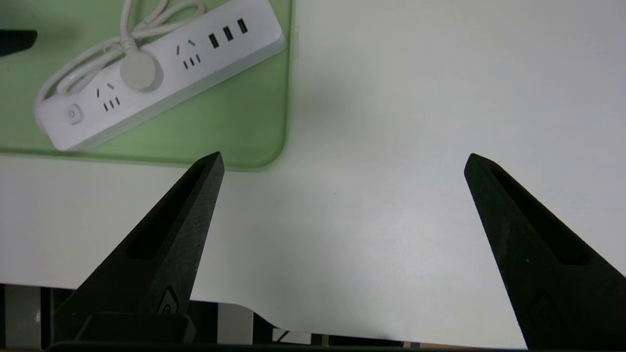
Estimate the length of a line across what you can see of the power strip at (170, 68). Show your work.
Physical size ≈ 23.5 cm
Edge pixels: (46, 132), (275, 16)
Size in pixels = √((275 - 46)² + (132 - 16)²) = 257 px
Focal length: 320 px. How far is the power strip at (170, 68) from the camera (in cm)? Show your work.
Distance = focal length · physical size / size in pixels = 320 · 23.5 / 257 = 29.3 cm
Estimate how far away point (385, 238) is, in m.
0.32
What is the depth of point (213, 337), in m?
0.43
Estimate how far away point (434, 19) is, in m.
0.30
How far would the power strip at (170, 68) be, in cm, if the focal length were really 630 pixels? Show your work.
Distance = focal length · physical size / size in pixels = 630 · 23.5 / 257 = 57.6 cm
